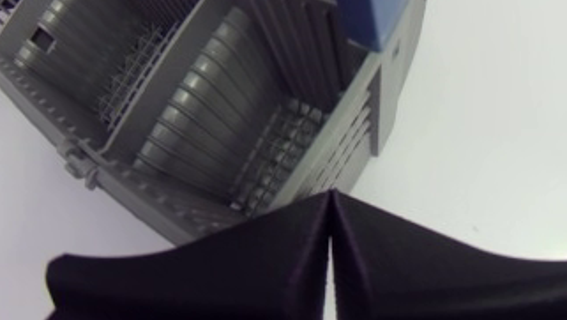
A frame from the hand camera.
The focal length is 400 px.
What distance is the surface at (438, 195) from the camera at? Tell me briefly.
The surface at (438, 195) appears at a camera distance of 197 millimeters.
Distance of the surface at (90, 38) from the lens? Tell me briefly.
The distance between the lens and the surface at (90, 38) is 198 millimeters.
Tell me how far into the scene the surface at (209, 129) sits, measured from the camera. Tell me briefly.
Looking through the camera, the surface at (209, 129) is about 150 millimeters away.
How far off is the surface at (378, 62) from whoever took this picture? Tell me briefly.
The camera is separated from the surface at (378, 62) by 103 millimeters.
Estimate how far from the lens the surface at (536, 23) is. Tell me briefly.
The surface at (536, 23) has a depth from the camera of 203 millimeters.
Any idea how far the surface at (502, 140) is from the surface at (209, 129)? Tell me briefly.
As the crow flies, the surface at (502, 140) to the surface at (209, 129) is 153 millimeters.
Check: the surface at (105, 52) nearer than 100 millimeters to camera? (Y/N)
N
What's the 3D distance the surface at (438, 195) to the surface at (90, 38)? Tell me briefly.
Between the surface at (438, 195) and the surface at (90, 38), the distance is 206 millimeters.
